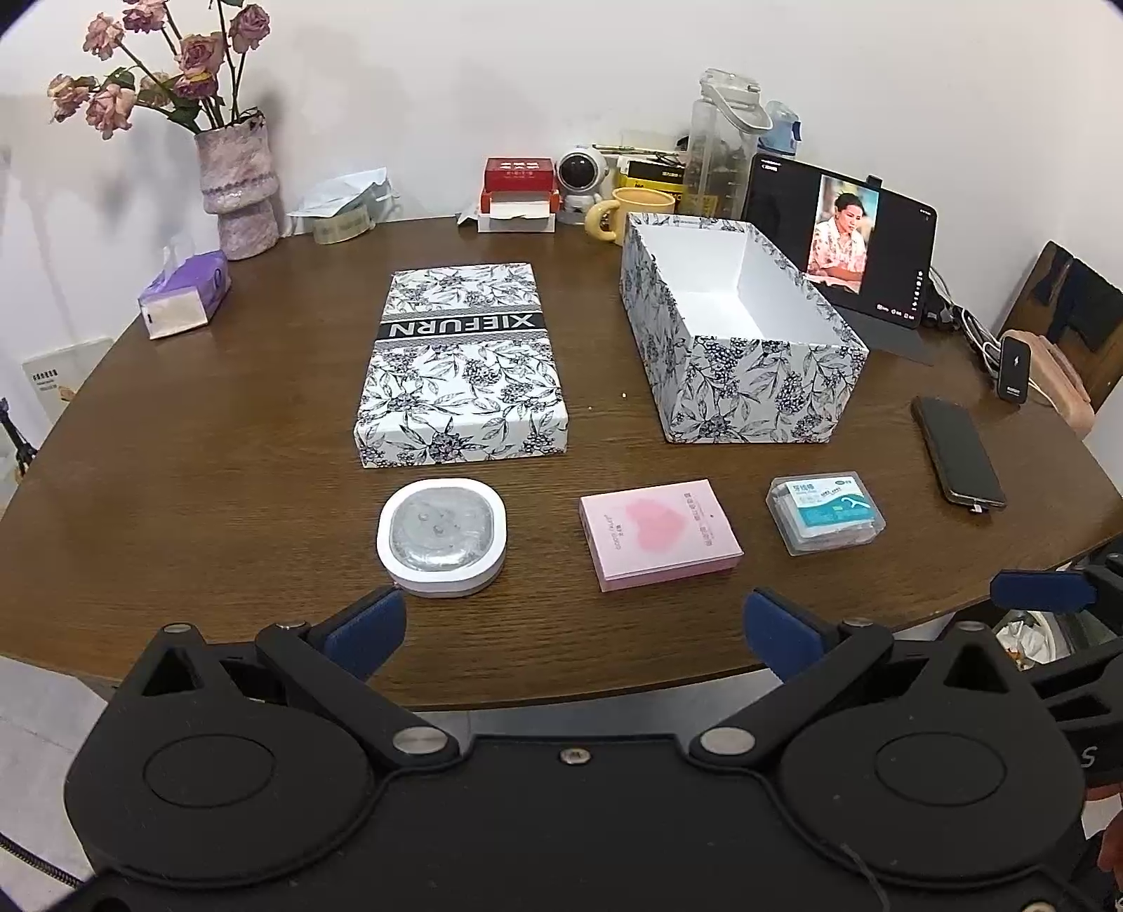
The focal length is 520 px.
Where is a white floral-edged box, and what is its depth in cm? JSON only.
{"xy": [462, 374], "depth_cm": 40.7}
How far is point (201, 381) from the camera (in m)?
0.452
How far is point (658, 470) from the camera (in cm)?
39.7
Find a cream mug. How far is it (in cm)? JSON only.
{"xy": [625, 200], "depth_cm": 66.7}
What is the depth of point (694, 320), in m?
0.562
